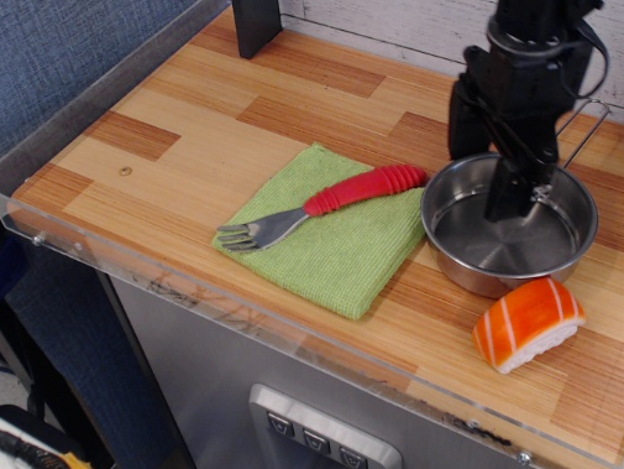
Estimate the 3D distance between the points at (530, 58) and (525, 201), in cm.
9.0
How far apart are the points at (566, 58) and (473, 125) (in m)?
0.087
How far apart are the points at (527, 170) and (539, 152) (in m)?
0.017
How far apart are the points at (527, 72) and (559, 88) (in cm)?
2.6
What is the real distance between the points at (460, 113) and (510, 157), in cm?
5.9
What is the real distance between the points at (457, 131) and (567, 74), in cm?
8.5
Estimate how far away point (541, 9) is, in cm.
35.5
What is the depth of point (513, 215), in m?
0.435
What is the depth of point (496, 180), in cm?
41.1
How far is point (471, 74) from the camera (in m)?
0.443
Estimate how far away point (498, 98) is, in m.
0.398
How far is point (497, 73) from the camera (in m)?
0.394
